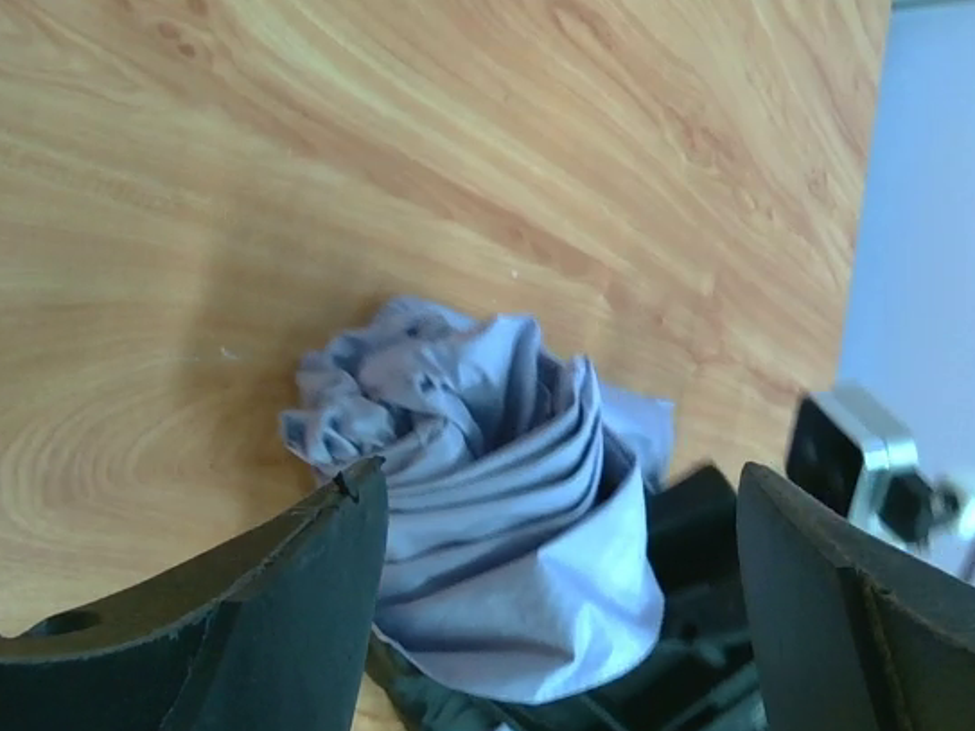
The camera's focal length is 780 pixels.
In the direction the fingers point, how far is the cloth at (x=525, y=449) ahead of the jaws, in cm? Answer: 2.8 centimeters.
